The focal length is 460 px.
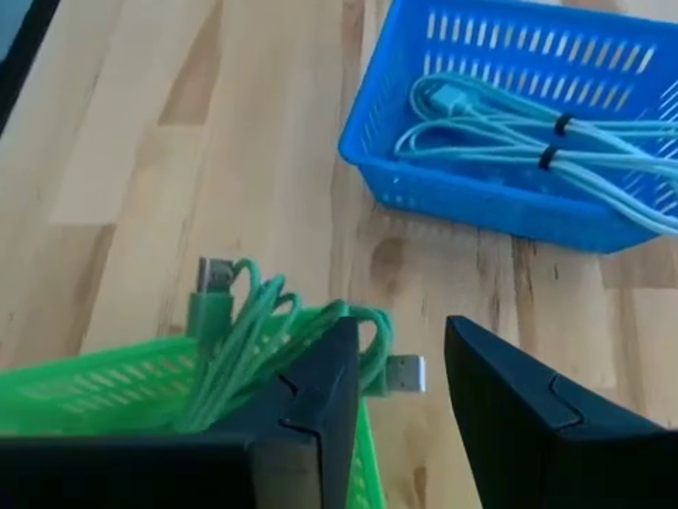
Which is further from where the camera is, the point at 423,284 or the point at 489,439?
the point at 423,284

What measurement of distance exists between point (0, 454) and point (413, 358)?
0.411ft

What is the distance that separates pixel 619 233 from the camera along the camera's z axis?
0.651ft

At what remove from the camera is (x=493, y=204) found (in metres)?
0.208

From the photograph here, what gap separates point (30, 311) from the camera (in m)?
0.258

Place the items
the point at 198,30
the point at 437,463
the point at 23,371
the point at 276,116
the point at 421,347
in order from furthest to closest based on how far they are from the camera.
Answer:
the point at 198,30
the point at 276,116
the point at 421,347
the point at 437,463
the point at 23,371

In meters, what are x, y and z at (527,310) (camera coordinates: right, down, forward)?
(0.095, 0.028, 0.225)

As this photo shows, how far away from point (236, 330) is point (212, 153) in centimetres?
16.2

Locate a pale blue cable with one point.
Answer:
(596, 159)

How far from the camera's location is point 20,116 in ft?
1.033

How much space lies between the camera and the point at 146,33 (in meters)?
0.334

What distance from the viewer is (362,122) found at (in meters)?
0.213

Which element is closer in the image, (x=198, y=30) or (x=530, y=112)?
(x=530, y=112)

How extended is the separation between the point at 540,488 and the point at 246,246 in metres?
0.216

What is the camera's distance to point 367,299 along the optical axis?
0.778 feet

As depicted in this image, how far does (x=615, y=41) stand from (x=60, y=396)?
12.30 inches

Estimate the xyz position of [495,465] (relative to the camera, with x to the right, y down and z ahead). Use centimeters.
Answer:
(2.6, 3.5, 7.4)

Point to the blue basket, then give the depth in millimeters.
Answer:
(526, 112), 234 millimeters

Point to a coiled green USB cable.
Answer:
[243,347]

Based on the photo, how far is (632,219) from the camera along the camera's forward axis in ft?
0.574

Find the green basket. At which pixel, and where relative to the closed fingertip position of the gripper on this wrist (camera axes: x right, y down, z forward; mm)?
[45,412], offset (-144, 50, 96)

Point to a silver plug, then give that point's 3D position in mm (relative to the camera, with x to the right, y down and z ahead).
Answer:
[406, 371], at (22, 38, 149)
